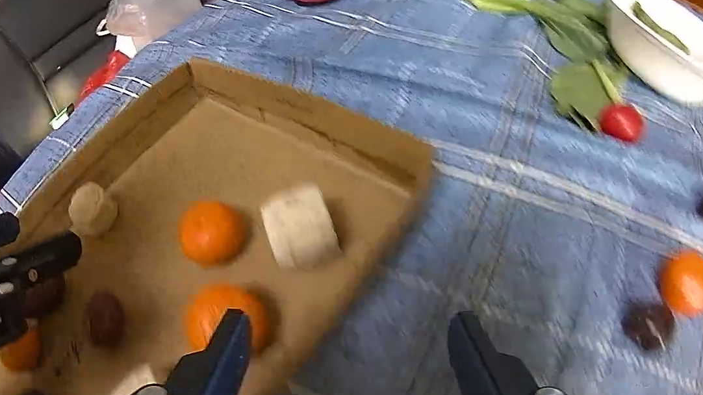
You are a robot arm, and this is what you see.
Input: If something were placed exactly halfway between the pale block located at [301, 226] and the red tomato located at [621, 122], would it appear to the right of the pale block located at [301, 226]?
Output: yes
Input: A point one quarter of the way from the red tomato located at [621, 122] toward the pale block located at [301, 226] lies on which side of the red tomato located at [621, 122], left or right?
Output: left
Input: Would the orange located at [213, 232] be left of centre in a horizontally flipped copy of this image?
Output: no
